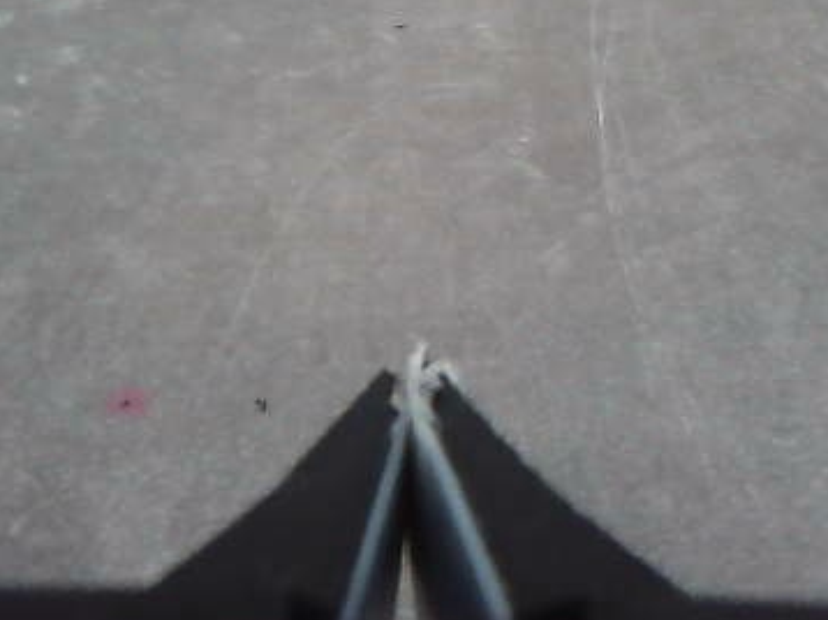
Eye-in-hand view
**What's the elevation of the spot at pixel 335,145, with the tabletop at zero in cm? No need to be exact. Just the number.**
0

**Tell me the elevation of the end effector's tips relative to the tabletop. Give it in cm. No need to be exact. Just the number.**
12

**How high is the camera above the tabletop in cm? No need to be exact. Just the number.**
21

